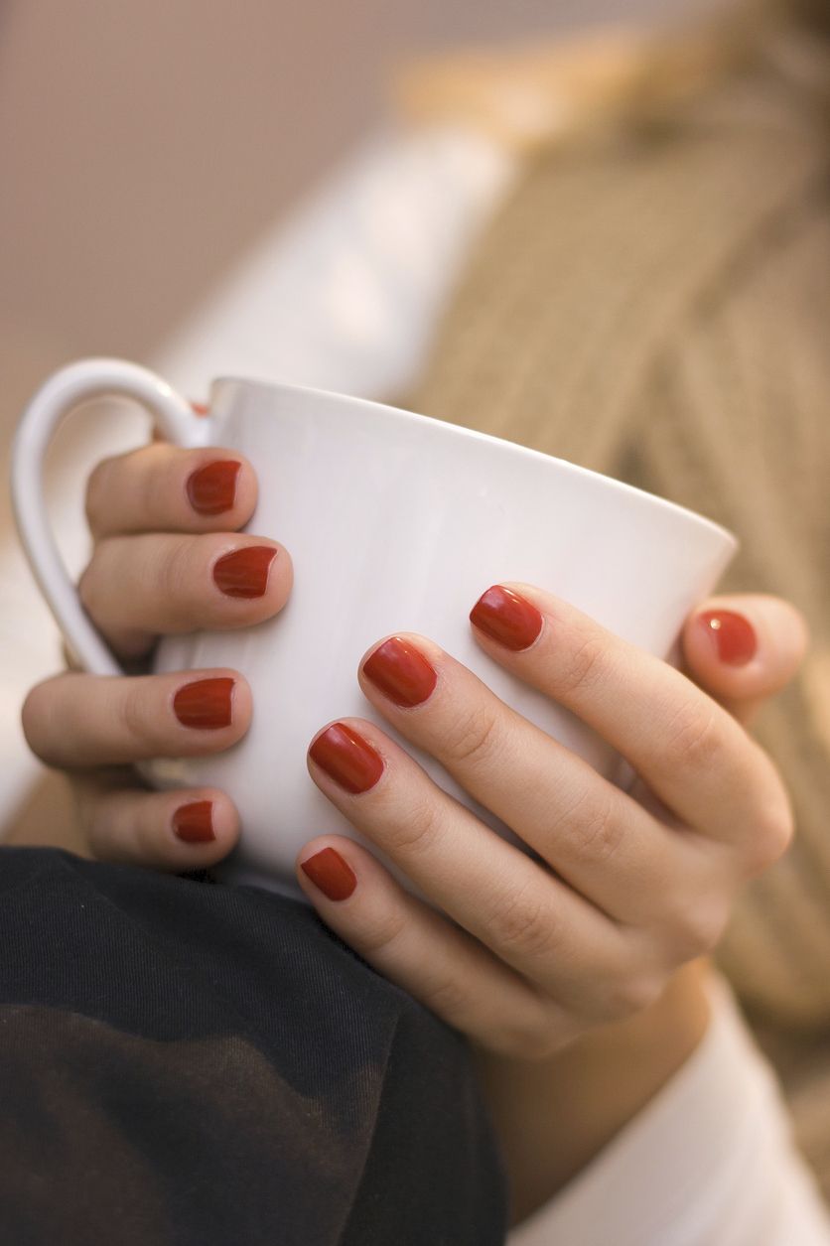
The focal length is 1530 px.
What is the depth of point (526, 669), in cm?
26.7
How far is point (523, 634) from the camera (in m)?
0.259
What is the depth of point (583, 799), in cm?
27.6
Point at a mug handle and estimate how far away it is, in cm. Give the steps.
Position in the image: (32, 479)
Endpoints: (71, 653), (108, 359)
Apparent size = sqrt((108 - 71)**2 + (653 - 359)**2) = 296 px
Real size ~ 5.7 cm
Distance from the camera = focal length * real size / apparent size = 1530 * 5.7 / 296 = 29.5 cm
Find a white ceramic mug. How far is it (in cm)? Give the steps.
Position in the image: (376, 573)
Endpoints: (33, 568), (716, 578)
Apparent size = sqrt((716 - 33)**2 + (578 - 568)**2) = 683 px
Real size ~ 12.0 cm
Distance from the camera = focal length * real size / apparent size = 1530 * 12.0 / 683 = 26.9 cm
